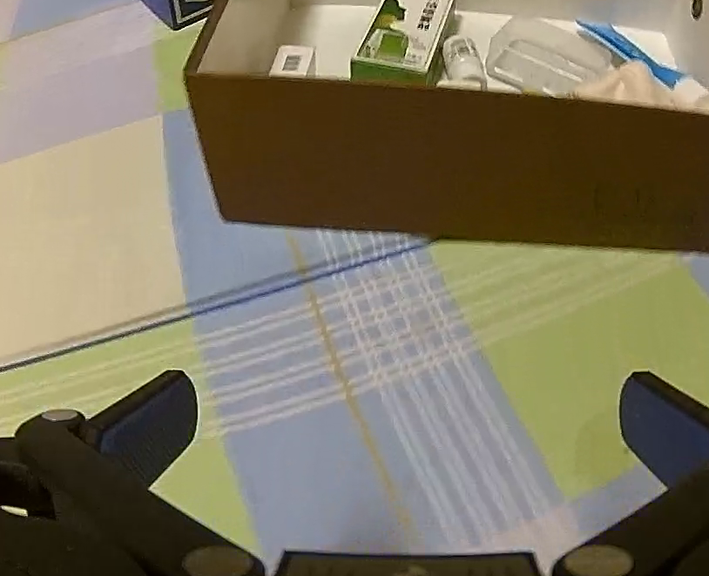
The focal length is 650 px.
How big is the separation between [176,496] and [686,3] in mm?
512

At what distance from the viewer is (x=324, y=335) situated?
35.9 centimetres

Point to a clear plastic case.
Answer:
(535,57)

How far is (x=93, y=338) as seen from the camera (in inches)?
14.12

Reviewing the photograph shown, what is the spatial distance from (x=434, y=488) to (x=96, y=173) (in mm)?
305

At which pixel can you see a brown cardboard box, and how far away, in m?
[496, 179], 0.339 m

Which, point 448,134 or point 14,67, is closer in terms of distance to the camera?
point 448,134

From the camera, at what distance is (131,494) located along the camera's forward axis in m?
0.078

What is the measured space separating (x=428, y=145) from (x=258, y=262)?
12.7 centimetres

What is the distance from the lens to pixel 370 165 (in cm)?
34.1

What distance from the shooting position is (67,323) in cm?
36.3

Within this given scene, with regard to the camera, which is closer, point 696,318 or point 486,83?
point 696,318

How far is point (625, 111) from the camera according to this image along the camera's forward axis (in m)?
0.284

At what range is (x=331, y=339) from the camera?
0.358 metres

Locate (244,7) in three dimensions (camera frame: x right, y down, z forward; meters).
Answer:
(-0.074, -0.179, 0.388)

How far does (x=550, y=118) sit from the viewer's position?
11.65 inches

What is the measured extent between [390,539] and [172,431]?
19.5 centimetres

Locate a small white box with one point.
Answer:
(293, 59)

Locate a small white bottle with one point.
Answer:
(462, 57)

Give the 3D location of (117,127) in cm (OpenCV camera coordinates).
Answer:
(-17.8, -11.5, 44.9)

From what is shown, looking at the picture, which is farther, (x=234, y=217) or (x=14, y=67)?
(x=14, y=67)
